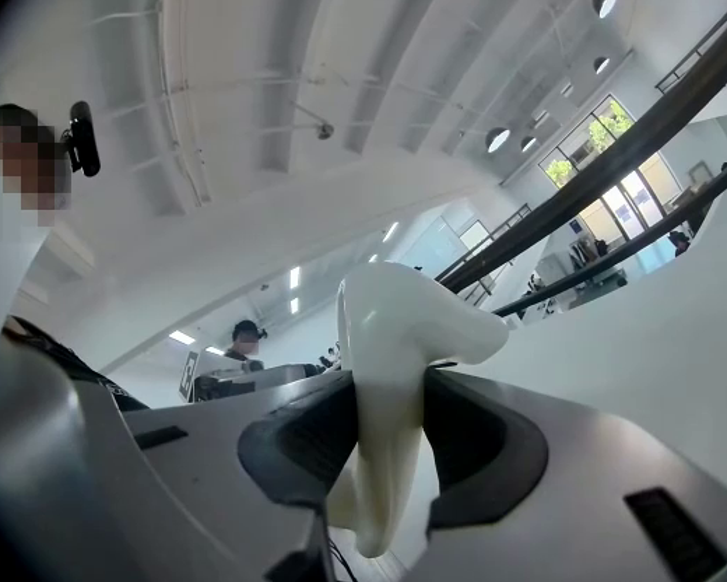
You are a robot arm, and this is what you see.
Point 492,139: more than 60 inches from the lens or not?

yep

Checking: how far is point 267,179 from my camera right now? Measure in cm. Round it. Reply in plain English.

In this image, the depth of point 267,179 is roughly 286 centimeters.

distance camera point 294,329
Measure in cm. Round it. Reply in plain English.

From where the picture was taken, point 294,329 is about 671 centimeters away.

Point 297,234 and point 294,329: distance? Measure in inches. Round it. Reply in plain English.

Point 297,234 and point 294,329 sit about 179 inches from each other.

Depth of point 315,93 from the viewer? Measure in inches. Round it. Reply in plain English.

The range from the camera to point 315,93 is 83 inches.

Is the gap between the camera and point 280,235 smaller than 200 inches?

yep

